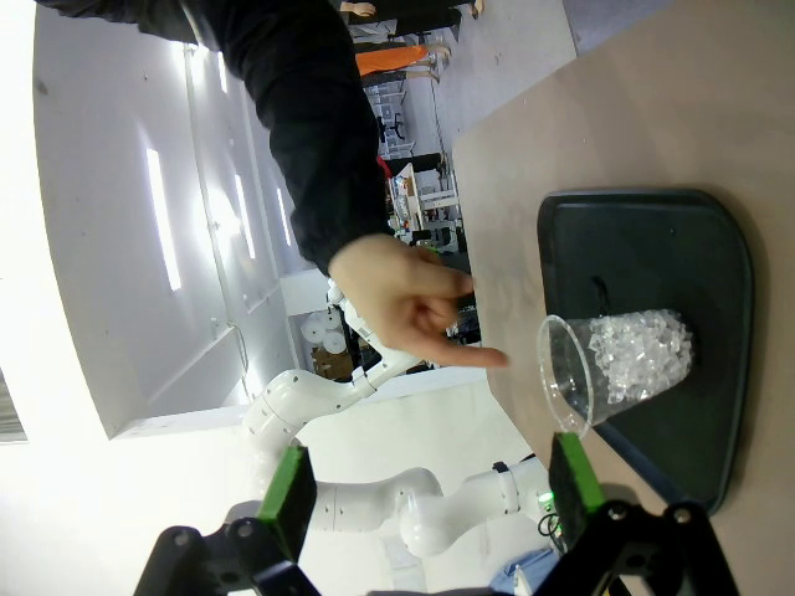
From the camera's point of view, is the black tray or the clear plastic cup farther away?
The black tray.

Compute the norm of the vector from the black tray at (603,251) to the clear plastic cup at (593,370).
Approximately 7.2 inches.

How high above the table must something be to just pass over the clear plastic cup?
Approximately 4.2 inches.

